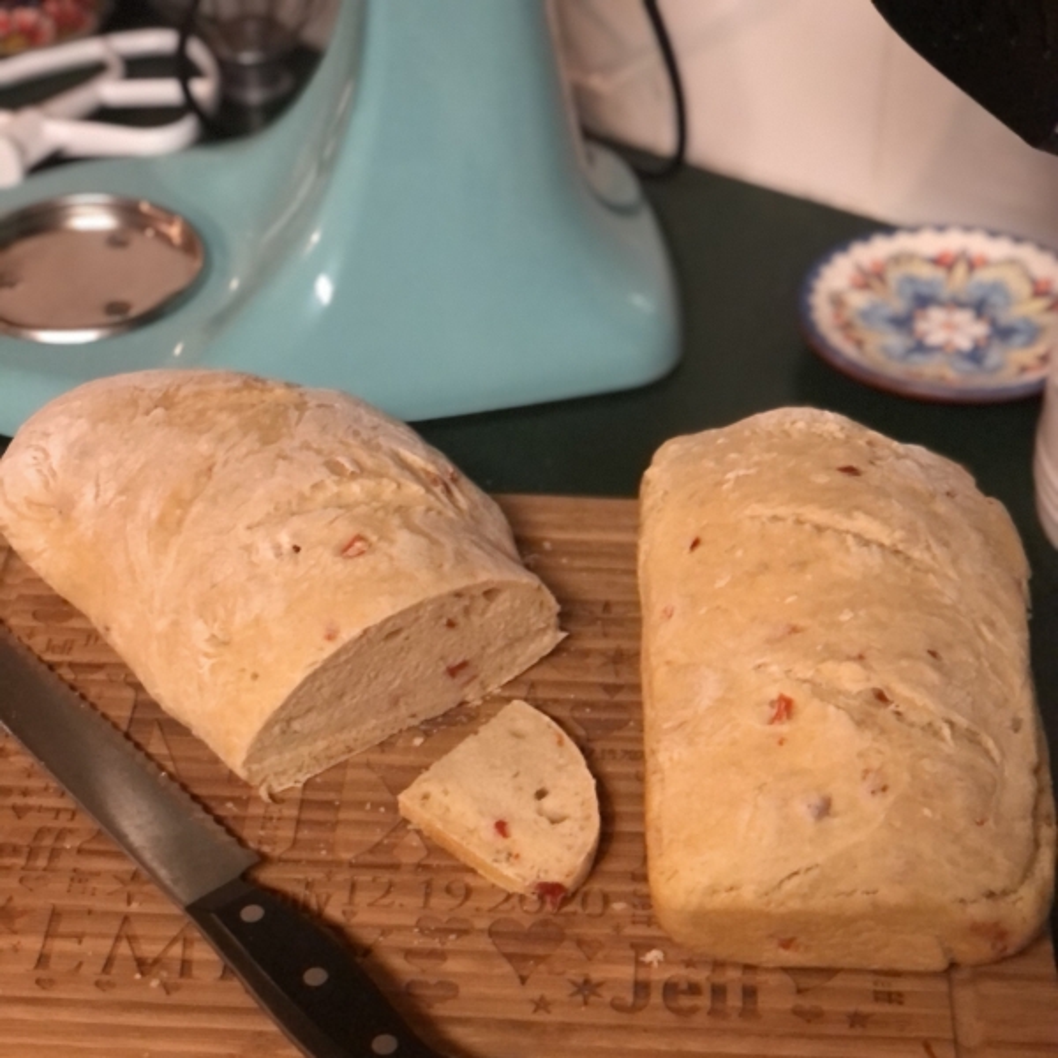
Along the viewing direction, how far away is the loaf of bread seen at 840,700? Tell me briefly.
21.8 inches.
The loaf of bread seen at 840,700 is how far from the slice of bread seen at 512,804? Answer in a sentence.
My estimate is 4.2 inches.
Camera-to-slice of bread seen at 512,804 range? Tell me briefly.
Somewhere near 23.4 inches.
Could you estimate how far the point at 147,850 is from the camera? Answer in a sentence.
It's roughly 23.1 inches from the lens.
Give me the range from the camera to the point at 762,690. Tell me briefly.
Somewhere near 22.2 inches.
How do the point at 362,376 and the point at 223,581 compare, which is closer to the camera? Tell me briefly.
The point at 223,581, it seems.
